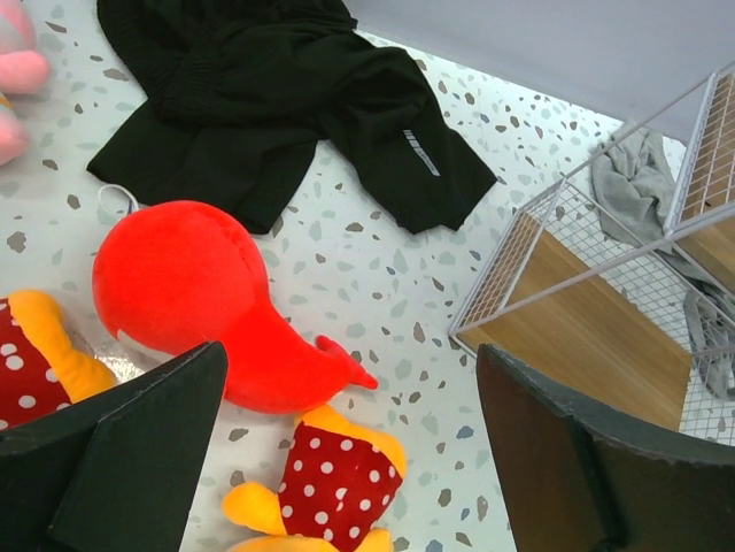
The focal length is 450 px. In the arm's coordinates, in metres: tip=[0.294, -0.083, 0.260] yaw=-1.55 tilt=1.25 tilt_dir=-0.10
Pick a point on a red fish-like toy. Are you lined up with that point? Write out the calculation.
Red fish-like toy: at (179, 278)
Going straight down, the gripper lands at: (262, 413)
Offset right in the picture ≈ -0.066 m
Offset up in the picture ≈ 0.074 m
Picture right, in the arm's axes = (cos(yaw), sin(yaw)) = (cos(-1.55), sin(-1.55)) = (0.021, -1.000)
Picture up, in the arm's axes = (-sin(yaw), cos(yaw)) = (1.000, 0.021)
Move = offset right × picture right + offset up × picture up = -0.066 × (0.021, -1.000) + 0.074 × (1.000, 0.021) = (0.073, 0.068) m
New position = tip + move = (0.294, -0.083) + (0.073, 0.068) = (0.367, -0.015) m
Length of the move = √(0.073² + 0.068²) = 0.100 m
Lined up (within 0.02 m)? 0.100 ≥ 0.02, so no
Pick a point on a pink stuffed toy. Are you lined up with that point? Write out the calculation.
Pink stuffed toy: at (24, 68)
Going straight down, the gripper lands at: (262, 413)
Offset right in the picture ≈ -0.204 m
Offset up in the picture ≈ 0.244 m
Picture right, in the arm's axes = (cos(yaw), sin(yaw)) = (cos(-1.55), sin(-1.55)) = (0.021, -1.000)
Picture up, in the arm's axes = (-sin(yaw), cos(yaw)) = (1.000, 0.021)
Move = offset right × picture right + offset up × picture up = -0.204 × (0.021, -1.000) + 0.244 × (1.000, 0.021) = (0.240, 0.209) m
New position = tip + move = (0.294, -0.083) + (0.240, 0.209) = (0.534, 0.126) m
Length of the move = √(0.240² + 0.209²) = 0.318 m
Lined up (within 0.02 m)? 0.318 ≥ 0.02, so no
